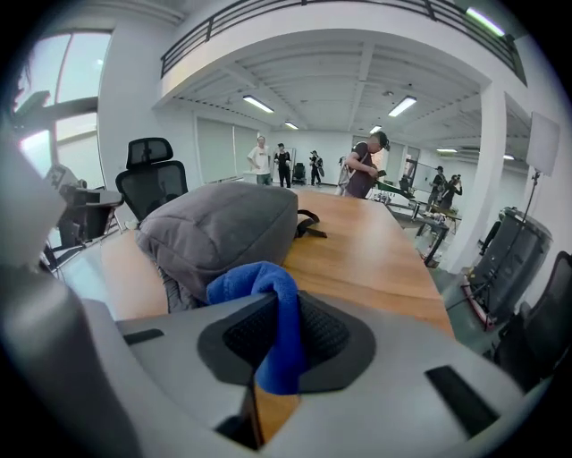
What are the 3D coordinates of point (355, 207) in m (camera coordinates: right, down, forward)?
(0.341, -0.090, 0.630)

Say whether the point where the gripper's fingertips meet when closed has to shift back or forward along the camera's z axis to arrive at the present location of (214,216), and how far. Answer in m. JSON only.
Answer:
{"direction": "forward", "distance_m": 0.058}

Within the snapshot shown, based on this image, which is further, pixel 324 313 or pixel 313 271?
pixel 313 271

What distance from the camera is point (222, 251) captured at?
0.132 m

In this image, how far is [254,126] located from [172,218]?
644.2cm

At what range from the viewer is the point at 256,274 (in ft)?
0.391

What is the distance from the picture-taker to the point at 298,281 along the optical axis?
0.803 ft

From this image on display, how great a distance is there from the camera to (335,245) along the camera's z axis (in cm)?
35.2

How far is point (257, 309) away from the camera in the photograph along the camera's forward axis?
7.4 cm

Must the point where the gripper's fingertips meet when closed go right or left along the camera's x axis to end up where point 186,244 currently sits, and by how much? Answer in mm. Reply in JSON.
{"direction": "left", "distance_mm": 108}

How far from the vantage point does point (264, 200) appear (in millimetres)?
248

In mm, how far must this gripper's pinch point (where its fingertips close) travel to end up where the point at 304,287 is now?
143

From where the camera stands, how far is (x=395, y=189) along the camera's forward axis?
3.784 meters

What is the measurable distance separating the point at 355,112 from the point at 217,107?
13.451 feet

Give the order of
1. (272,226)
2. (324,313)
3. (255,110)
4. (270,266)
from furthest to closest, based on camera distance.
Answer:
(255,110) > (272,226) > (270,266) > (324,313)

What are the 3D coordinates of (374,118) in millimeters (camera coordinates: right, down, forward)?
(2538, -3106, 2862)

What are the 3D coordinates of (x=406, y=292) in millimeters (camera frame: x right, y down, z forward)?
(241, 134, 203)

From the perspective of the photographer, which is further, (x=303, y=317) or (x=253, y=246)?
(x=253, y=246)

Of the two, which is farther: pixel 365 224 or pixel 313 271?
pixel 365 224

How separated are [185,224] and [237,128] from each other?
5838 mm

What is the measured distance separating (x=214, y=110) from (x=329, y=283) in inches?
205.28

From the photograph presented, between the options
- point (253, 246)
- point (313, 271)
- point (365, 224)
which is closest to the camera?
point (253, 246)

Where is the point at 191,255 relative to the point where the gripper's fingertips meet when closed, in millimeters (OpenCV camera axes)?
(-95, -21, 18)

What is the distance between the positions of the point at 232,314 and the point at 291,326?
5.0 cm

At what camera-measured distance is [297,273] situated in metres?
0.263

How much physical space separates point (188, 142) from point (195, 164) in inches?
25.09

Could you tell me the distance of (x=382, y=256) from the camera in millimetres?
306
